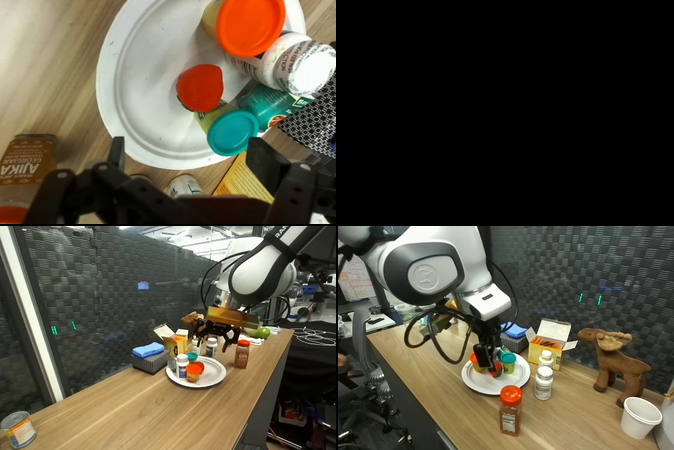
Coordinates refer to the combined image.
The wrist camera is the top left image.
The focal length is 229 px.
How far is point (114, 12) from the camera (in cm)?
19.8
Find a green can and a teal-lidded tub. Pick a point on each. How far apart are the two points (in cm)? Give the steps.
Green can: pixel (270, 103), depth ≈ 22.1 cm
Teal-lidded tub: pixel (233, 132), depth ≈ 21.7 cm
Difference in the image plane ≈ 4.7 cm
Depth difference = 22.1 - 21.7 = 0.4 cm
Straight-line distance = √(difference in the image plane² + depth difference²) = √(4.7² + 0.4²) = 4.7 cm
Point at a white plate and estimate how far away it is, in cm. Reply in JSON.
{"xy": [148, 90], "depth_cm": 23.6}
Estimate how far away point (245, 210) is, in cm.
8.8
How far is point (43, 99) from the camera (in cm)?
22.1
